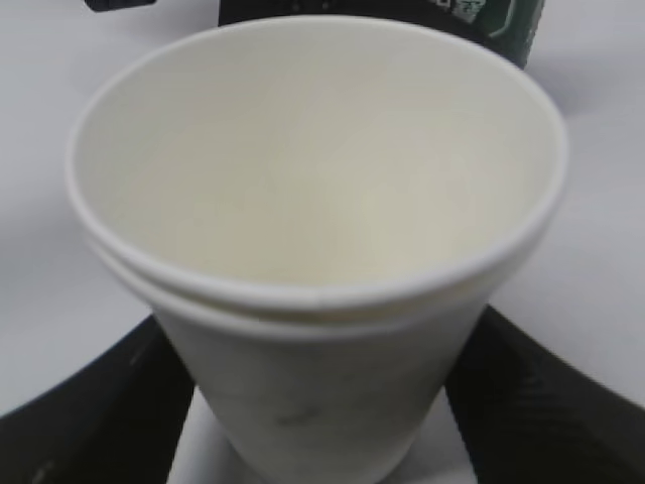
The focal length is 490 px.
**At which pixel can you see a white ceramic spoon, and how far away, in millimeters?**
white ceramic spoon not visible

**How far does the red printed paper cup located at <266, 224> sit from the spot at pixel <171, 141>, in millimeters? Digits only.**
can't see any red printed paper cup

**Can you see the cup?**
yep

